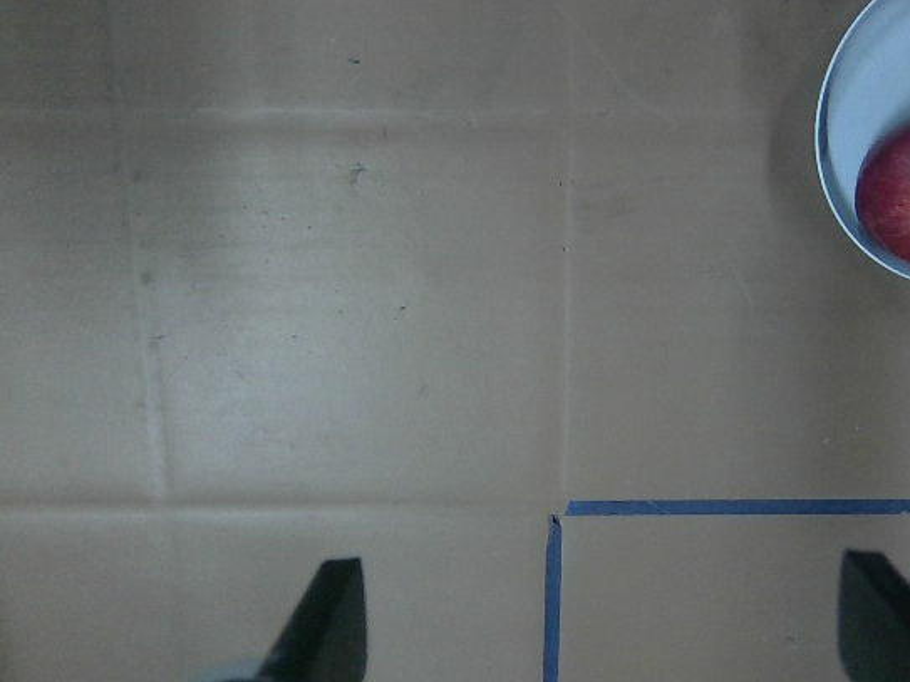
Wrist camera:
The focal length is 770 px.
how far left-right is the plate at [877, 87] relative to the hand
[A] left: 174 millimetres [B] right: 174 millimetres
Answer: [B] right: 174 millimetres
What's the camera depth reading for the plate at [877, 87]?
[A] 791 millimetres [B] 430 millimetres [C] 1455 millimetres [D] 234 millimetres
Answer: [B] 430 millimetres
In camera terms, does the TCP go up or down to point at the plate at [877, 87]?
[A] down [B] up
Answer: [B] up
